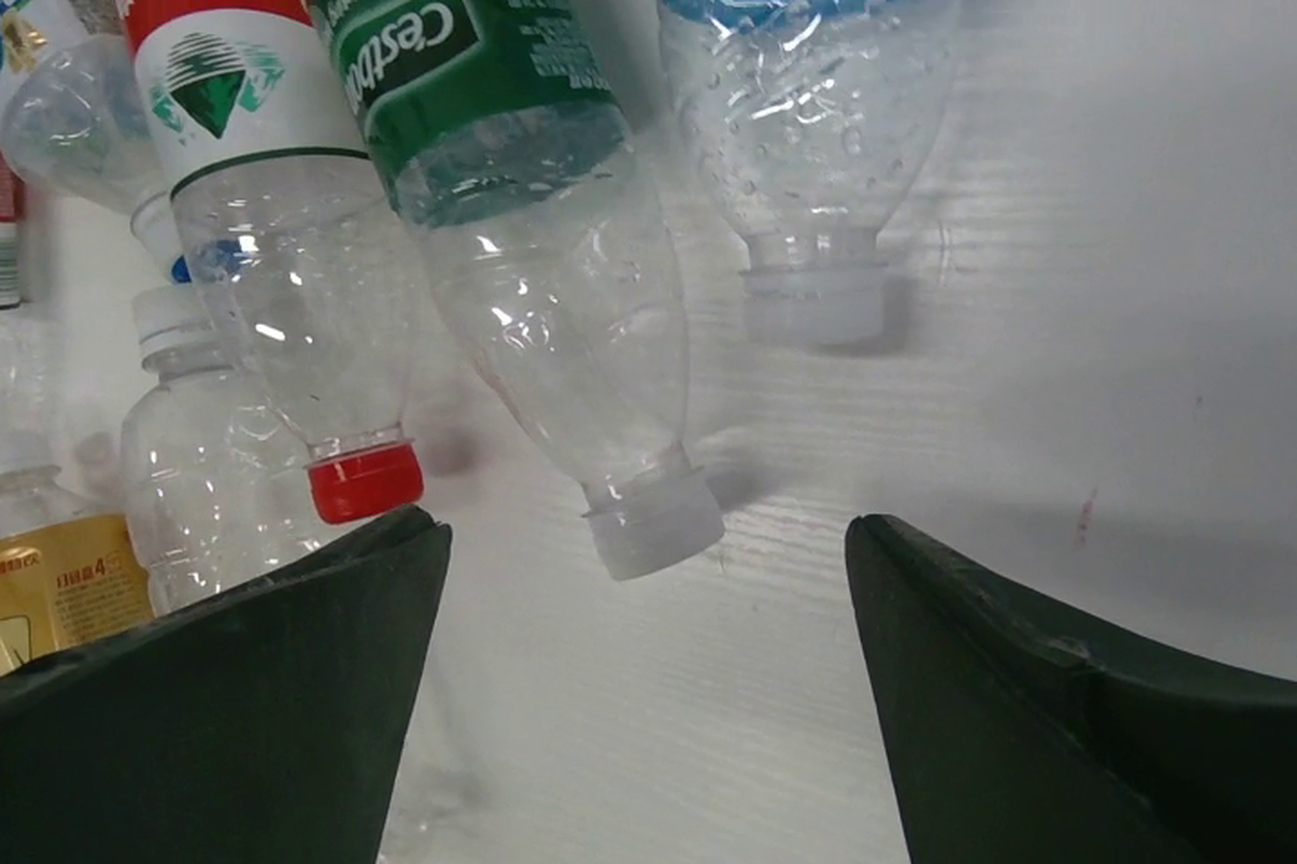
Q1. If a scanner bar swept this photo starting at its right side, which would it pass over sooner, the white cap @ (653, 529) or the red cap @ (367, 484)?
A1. the white cap

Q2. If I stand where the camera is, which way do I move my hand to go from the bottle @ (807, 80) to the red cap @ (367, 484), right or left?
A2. left

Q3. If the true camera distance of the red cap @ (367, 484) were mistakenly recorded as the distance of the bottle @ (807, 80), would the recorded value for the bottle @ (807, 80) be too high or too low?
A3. too high

